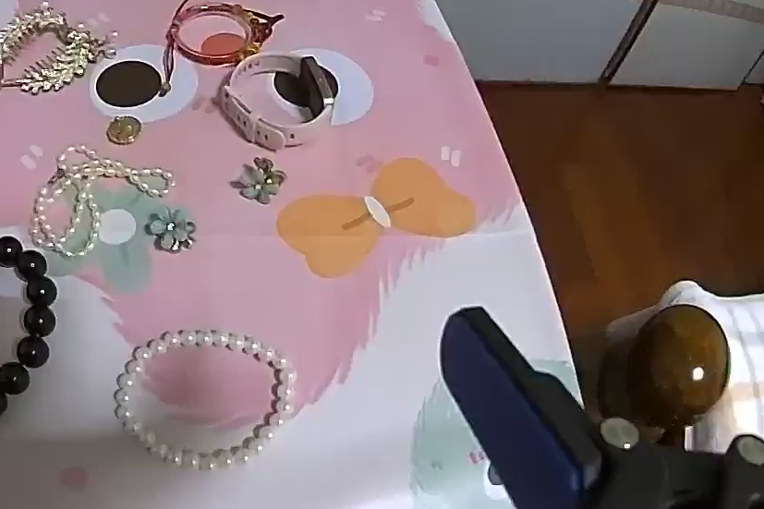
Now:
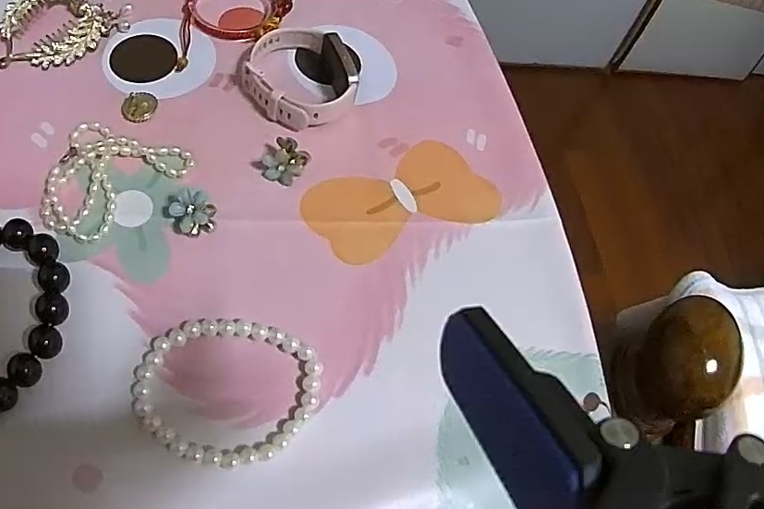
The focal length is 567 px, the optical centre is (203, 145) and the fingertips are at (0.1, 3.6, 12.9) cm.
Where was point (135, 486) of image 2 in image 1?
[120, 487]
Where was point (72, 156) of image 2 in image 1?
[59, 177]
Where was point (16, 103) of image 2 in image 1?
[6, 126]
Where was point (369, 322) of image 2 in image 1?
[343, 332]
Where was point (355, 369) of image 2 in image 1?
[329, 377]
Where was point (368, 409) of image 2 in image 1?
[343, 415]
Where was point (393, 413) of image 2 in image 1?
[368, 418]
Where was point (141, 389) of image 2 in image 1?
[124, 396]
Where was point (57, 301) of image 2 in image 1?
[45, 314]
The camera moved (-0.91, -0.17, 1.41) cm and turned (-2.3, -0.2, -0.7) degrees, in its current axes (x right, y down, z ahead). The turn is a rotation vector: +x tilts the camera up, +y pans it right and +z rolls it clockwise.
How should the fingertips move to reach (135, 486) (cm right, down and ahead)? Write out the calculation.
Same point in image 1: (120, 487)
Lens distortion: too large to triangulate
Depth by eye ≈ 19.9 cm
Right of the camera ≈ -2.8 cm
Down from the camera ≈ 13.8 cm
From the fingertips = (right, down, depth) - fingertips = (-2.8, 13.8, 19.9) - (0.1, 3.6, 12.9) = (-2.9, 10.2, 7.0) cm
Would the fingertips close on that exact spot? no
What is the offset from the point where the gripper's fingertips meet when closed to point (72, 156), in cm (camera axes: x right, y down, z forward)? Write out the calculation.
Same point in image 1: (59, 177)
Lens distortion: small
Corrected for the turn = (59, 177) rotated by (2.3, 0.2, 0.7) degrees = (61, 152)
Disparity in x = 61 - 72 = -11 px
Pixels from centre = 61 - 203 = -142 px
Depth = (focal length × move right - pixels from centre × move ahead) / disparity = (567 × (-0.91) - (-142) × 1.41) / (-11) = (-515.97 - (-200.22)) / (-11) = -315.75 / (-11) = 28.7 cm
Right of the camera = (x - centre x) × depth / focal length = (72 - 203) × 28.7 / 567 = -6.6 cm
Down from the camera = (y - centre y) × depth / focal length = (156 - 145) × 28.7 / 567 = 0.6 cm
From the fingertips = (right, down, depth) - fingertips = (-6.6, 0.6, 28.7) - (0.1, 3.6, 12.9) = (-6.7, -3.0, 15.8) cm
Would the fingertips close on that exact spot? no
